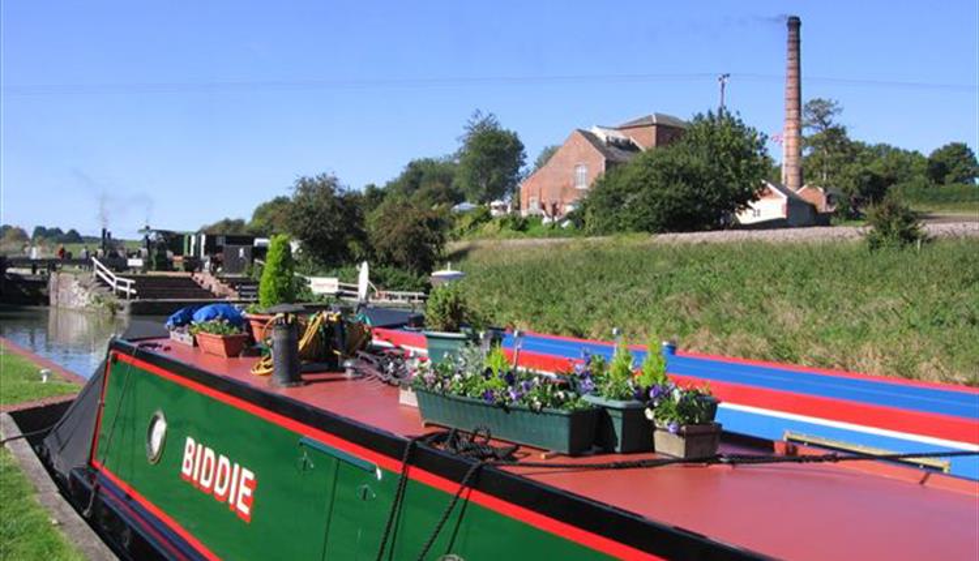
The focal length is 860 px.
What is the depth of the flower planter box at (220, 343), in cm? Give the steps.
Edges: (196, 343), (246, 345)
Actual span ≈ 35.5 cm
Span in the image = √((246 - 196)² + (345 - 343)²) = 50 px
Depth = focal length × actual span / span in the image = 860 × 35.5 / 50 = 610.6 cm
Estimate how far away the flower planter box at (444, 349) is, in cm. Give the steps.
Edges: (425, 343), (469, 343)
Actual span ≈ 27.5 cm
Span in the image = 469 - 425 = 44 px
Depth = focal length × actual span / span in the image = 860 × 27.5 / 44 = 537.5 cm
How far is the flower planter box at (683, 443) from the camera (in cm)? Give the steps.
Edges: (653, 444), (720, 439)
Actual span ≈ 25.3 cm
Span in the image = √((720 - 653)² + (444 - 439)²) = 67 px
Depth = focal length × actual span / span in the image = 860 × 25.3 / 67 = 324.7 cm
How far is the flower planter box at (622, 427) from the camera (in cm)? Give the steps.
Edges: (584, 396), (651, 451)
Actual span ≈ 33.4 cm
Span in the image = √((651 - 584)² + (451 - 396)²) = 87 px
Depth = focal length × actual span / span in the image = 860 × 33.4 / 87 = 330.2 cm
